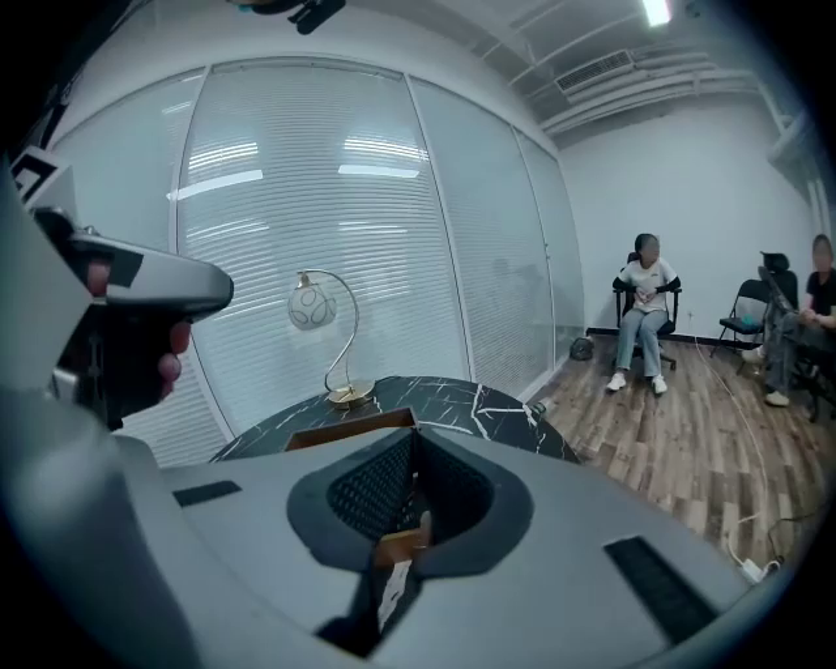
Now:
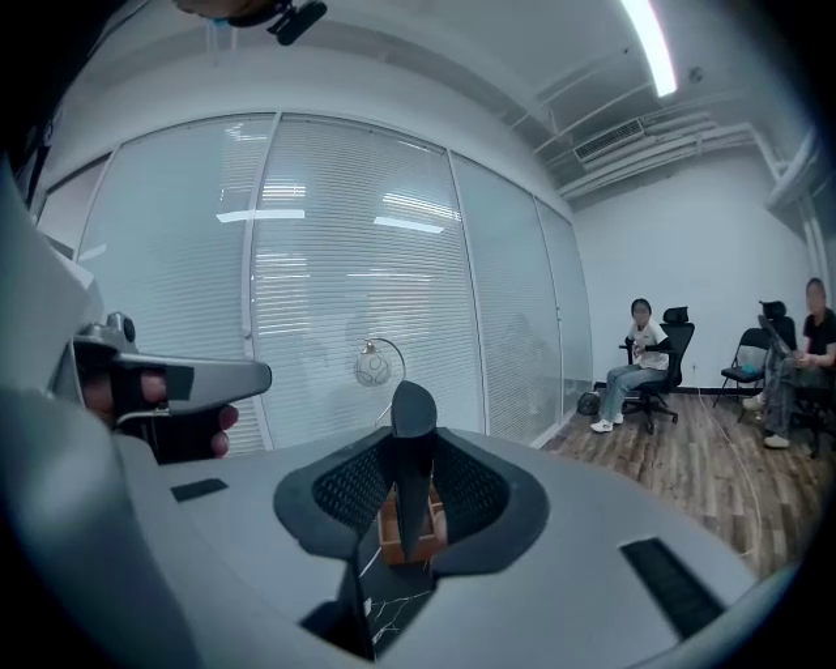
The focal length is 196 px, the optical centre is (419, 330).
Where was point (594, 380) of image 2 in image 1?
[586, 326]
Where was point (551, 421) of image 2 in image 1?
[543, 368]
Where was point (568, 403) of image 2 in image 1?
[561, 349]
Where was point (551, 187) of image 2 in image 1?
[533, 121]
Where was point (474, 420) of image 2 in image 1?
[457, 370]
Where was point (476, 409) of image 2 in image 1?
[458, 359]
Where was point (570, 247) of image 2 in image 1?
[556, 183]
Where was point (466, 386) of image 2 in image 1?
[444, 328]
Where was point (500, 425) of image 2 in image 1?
[487, 373]
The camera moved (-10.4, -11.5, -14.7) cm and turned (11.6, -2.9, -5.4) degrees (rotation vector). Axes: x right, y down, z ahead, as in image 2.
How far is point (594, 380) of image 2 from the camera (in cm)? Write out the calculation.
In image 1: (586, 326)
Lens distortion: too large to triangulate
Depth by eye ≈ 204.6 cm
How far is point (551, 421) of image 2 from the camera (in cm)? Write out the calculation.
In image 1: (543, 368)
Lens distortion: too large to triangulate
Depth by eye ≈ 148.1 cm
